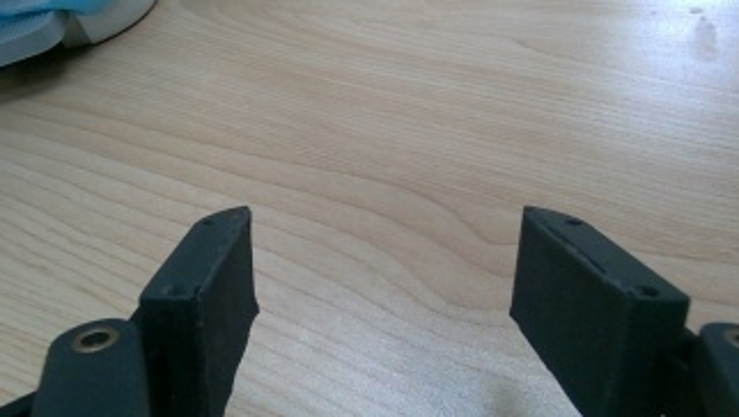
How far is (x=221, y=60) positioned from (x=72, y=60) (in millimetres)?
93

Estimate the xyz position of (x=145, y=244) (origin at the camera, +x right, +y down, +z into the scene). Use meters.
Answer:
(-0.081, 0.013, 0.175)

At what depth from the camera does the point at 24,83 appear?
258mm

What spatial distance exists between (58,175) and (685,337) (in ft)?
0.73

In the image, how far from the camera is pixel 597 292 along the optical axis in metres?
0.08

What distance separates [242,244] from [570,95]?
15.6 centimetres

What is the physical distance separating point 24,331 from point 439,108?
16.9 cm

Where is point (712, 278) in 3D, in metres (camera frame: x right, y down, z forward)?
(0.096, 0.020, 0.144)

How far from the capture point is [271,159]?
19.5 centimetres

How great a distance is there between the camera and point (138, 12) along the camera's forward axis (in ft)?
0.92

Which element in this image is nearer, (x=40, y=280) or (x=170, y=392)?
(x=170, y=392)

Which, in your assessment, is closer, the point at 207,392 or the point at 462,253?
the point at 207,392

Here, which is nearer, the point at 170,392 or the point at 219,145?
the point at 170,392

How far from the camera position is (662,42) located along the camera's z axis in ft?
0.70

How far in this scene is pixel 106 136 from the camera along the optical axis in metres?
0.22

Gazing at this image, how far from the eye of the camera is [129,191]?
0.635 feet

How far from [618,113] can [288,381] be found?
151 mm

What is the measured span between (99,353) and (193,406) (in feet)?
0.05

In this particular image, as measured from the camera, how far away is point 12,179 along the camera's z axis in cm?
20.7

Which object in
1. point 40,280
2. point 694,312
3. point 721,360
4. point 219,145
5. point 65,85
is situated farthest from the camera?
point 65,85

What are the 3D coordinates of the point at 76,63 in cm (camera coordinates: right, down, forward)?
(-16.1, -8.0, 26.5)

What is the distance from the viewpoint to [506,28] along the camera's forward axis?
0.23 meters

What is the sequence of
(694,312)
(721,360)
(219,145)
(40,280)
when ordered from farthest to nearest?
(219,145), (40,280), (694,312), (721,360)
